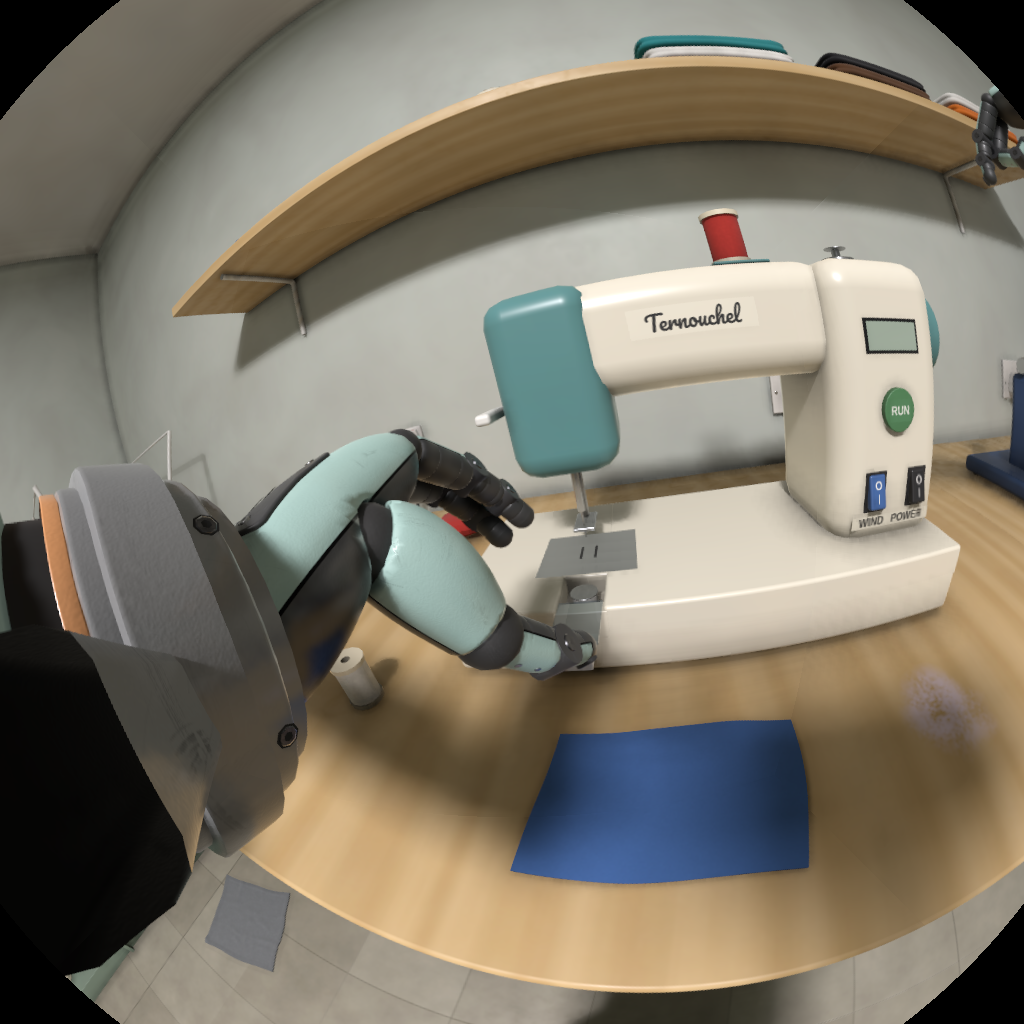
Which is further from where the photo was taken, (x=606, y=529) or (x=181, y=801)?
(x=606, y=529)

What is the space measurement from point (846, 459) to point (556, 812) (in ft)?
0.970

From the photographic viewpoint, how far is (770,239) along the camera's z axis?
42.0 centimetres

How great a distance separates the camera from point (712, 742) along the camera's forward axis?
180 mm

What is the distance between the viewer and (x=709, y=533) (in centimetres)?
29.4

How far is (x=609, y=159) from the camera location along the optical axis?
436mm

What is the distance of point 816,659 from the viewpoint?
0.665 feet

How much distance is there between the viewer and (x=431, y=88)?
41.9cm

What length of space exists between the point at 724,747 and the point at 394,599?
0.213 metres

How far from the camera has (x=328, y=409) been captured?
2.456 feet

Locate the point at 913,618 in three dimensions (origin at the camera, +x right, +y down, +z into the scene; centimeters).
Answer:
(32.1, 8.5, 18.2)

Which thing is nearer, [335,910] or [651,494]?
[335,910]

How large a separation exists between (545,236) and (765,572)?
23.03 inches

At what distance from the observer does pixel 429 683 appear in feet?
0.982

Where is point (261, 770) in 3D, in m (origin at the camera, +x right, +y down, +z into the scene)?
(-0.030, 0.031, 0.032)

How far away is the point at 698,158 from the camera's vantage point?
15.49 inches

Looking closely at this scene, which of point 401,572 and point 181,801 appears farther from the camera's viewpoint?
point 401,572

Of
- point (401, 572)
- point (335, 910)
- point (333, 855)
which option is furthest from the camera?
point (333, 855)

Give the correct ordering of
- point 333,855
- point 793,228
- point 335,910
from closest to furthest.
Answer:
point 335,910
point 333,855
point 793,228

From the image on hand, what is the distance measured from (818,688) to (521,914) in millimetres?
222

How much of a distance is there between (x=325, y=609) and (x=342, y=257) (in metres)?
0.820

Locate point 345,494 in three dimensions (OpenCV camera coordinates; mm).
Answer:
(-34, -4, 74)

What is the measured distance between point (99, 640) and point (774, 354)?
0.971 ft
